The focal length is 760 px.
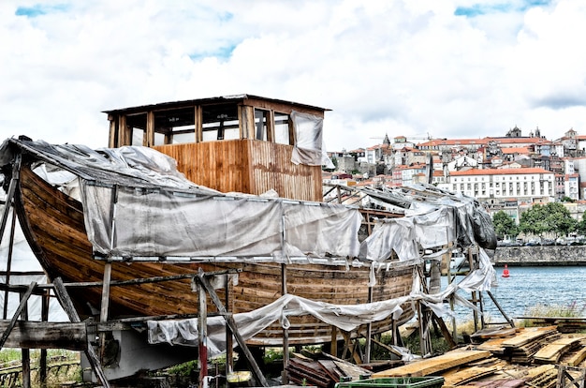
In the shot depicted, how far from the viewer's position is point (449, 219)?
20609 mm

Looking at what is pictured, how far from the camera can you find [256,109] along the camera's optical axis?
15.8 metres

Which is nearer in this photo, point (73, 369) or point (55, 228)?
point (55, 228)

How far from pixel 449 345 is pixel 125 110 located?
10465mm

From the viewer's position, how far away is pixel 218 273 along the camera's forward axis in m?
11.6

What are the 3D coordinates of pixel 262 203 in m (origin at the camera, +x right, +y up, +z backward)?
(-0.55, -0.18, -13.73)

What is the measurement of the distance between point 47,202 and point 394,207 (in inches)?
472

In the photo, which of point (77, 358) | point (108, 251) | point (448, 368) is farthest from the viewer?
point (77, 358)

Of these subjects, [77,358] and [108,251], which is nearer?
[108,251]

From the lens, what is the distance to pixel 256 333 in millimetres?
13375

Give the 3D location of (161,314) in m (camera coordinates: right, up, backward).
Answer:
(-2.32, -2.13, -13.41)

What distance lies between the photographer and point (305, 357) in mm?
14680

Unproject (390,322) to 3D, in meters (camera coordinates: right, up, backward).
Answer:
(2.49, -3.27, -19.30)

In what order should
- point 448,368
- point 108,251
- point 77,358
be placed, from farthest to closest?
point 77,358
point 448,368
point 108,251

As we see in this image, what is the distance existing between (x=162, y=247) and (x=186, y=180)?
8.83 ft

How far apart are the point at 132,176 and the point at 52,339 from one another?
3065 millimetres

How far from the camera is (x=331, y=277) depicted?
16.0 m

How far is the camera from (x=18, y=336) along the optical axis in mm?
11164

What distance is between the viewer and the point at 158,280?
11.6 metres

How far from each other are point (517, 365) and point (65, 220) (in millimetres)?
9821

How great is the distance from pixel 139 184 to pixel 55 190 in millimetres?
1313

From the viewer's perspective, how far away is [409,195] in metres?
24.6

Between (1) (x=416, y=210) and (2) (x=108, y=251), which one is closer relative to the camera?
(2) (x=108, y=251)
